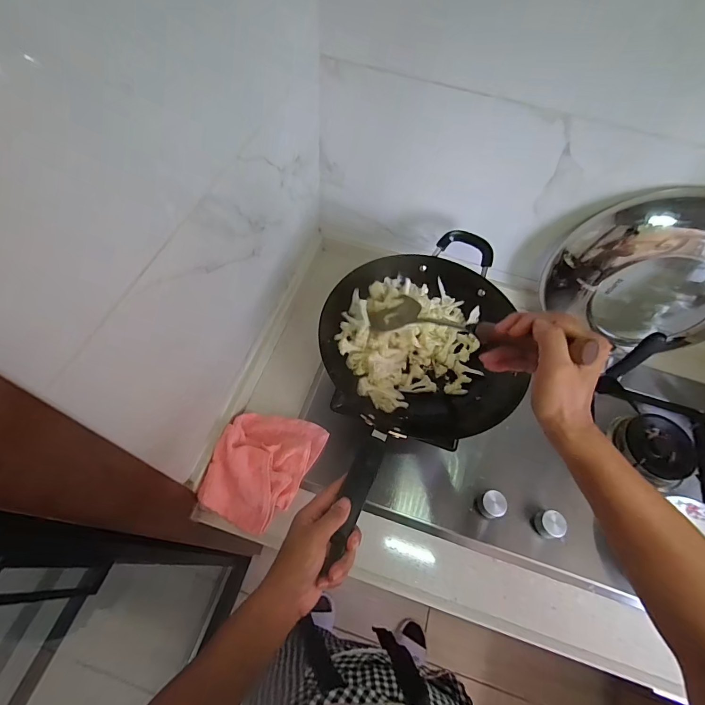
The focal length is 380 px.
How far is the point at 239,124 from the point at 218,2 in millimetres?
99

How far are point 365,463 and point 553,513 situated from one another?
311 millimetres

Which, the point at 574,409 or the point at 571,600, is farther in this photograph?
the point at 571,600

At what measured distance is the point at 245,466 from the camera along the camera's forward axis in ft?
1.828

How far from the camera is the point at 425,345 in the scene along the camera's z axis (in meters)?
0.614

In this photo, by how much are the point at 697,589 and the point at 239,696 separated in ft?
1.204

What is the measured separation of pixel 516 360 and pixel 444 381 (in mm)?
247

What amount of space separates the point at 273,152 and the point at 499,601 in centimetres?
69.8

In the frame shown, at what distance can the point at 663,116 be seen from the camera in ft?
1.588

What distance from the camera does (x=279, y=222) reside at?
57.8 centimetres

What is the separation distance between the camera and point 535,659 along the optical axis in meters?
1.235

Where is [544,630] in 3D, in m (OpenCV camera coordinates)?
(0.261, 0.378, 0.515)

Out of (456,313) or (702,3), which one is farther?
(456,313)

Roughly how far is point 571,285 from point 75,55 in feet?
2.417

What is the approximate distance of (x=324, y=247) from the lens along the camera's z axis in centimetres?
81.5

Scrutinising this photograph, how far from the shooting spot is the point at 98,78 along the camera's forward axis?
0.310 m

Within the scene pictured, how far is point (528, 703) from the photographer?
122.1 centimetres

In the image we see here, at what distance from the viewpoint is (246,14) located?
0.370m

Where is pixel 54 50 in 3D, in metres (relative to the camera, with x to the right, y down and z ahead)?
(-0.218, -0.221, 0.277)

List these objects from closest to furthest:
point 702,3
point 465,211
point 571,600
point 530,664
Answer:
1. point 702,3
2. point 571,600
3. point 465,211
4. point 530,664

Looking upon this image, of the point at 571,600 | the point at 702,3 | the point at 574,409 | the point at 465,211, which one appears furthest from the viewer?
the point at 465,211

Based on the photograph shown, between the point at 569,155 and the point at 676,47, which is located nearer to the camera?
the point at 676,47

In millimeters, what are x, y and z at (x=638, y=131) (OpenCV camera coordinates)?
(381, -294, 504)
